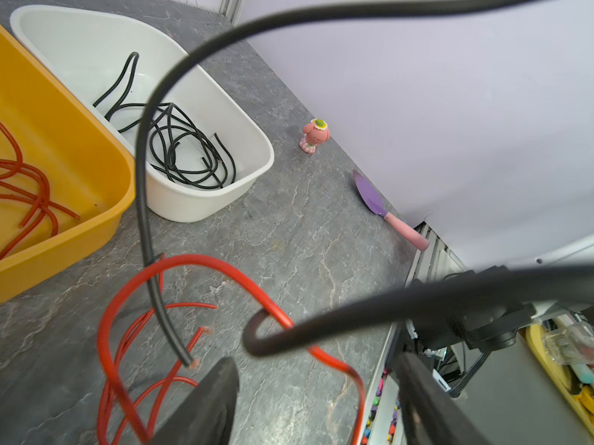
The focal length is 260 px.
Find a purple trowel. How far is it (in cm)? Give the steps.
Location: (370, 196)
Edge pixels: (354, 180), (424, 250)
Span in pixels = √((424 − 354)² + (250 − 180)²) = 99 px
True span ≈ 19.3 cm
Depth = focal length × true span ÷ span in pixels = 260 × 19.3 ÷ 99 = 50.7 cm
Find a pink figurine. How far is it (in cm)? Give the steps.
Location: (317, 132)
Edge pixels: (301, 147), (326, 123)
Span in pixels = √((326 − 301)² + (147 − 123)²) = 35 px
True span ≈ 6.3 cm
Depth = focal length × true span ÷ span in pixels = 260 × 6.3 ÷ 35 = 46.8 cm
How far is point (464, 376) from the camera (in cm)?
40.5
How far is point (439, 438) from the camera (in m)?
0.065
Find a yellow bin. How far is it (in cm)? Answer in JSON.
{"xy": [49, 116], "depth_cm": 22.8}
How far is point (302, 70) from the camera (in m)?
0.643
